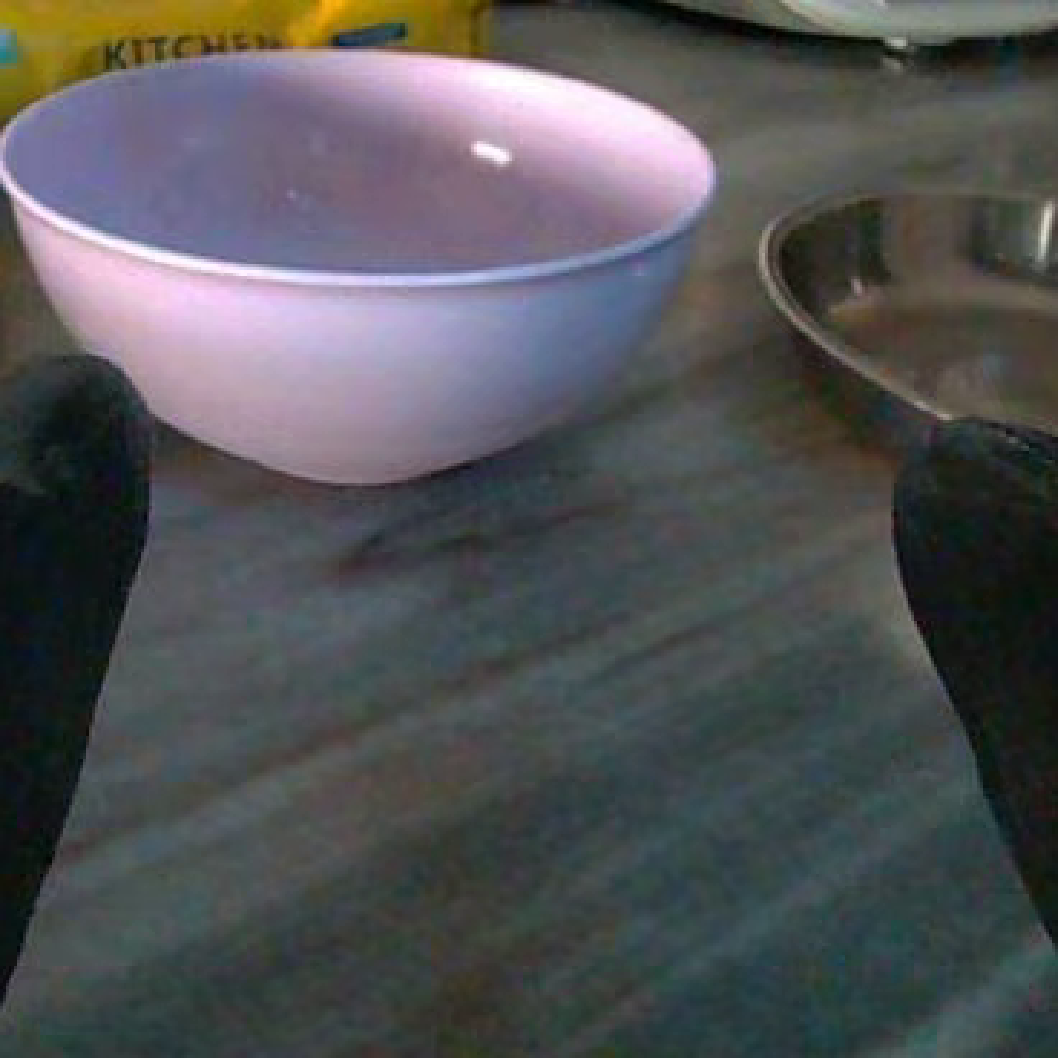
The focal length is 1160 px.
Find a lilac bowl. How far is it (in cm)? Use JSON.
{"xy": [346, 288], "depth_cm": 17.1}
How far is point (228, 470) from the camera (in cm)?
23.3
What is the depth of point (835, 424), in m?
0.261
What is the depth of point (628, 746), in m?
0.175
